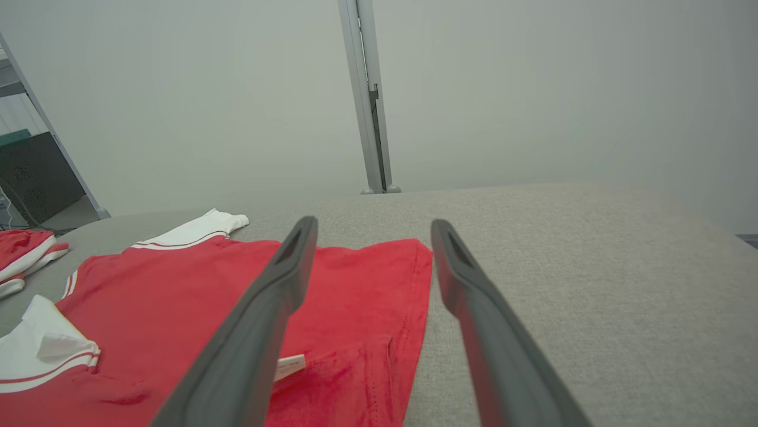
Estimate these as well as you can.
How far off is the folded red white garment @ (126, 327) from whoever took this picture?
10.4 in
